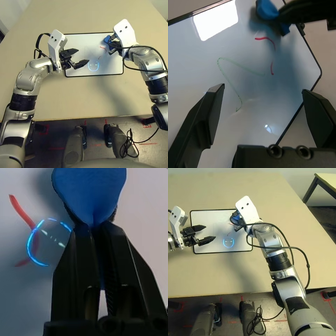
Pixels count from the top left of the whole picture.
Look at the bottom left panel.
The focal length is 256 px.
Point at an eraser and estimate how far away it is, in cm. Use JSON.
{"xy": [89, 187], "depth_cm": 13.4}
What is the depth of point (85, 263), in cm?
9.3
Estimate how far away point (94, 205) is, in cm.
13.0
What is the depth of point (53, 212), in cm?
18.9
